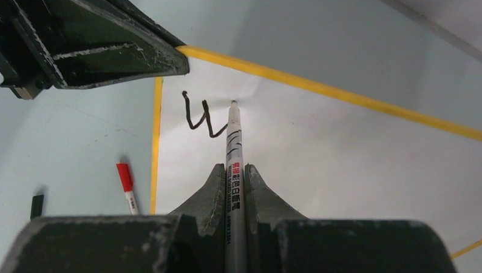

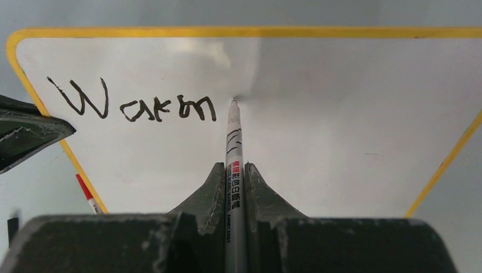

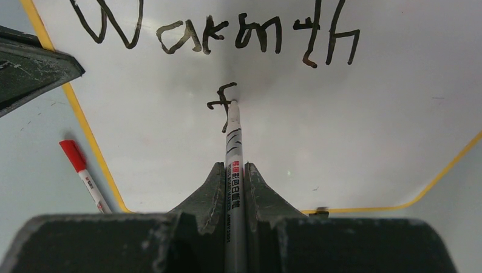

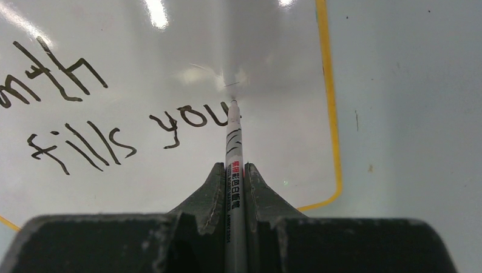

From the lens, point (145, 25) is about 15.9 cm away.
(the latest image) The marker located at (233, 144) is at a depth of 15.1 cm.
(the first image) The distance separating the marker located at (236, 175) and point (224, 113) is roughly 10.2 cm.
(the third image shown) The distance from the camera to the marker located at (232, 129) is 16.8 cm.
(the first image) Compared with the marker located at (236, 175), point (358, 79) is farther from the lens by 30.7 cm.
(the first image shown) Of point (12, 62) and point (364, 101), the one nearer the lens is point (12, 62).
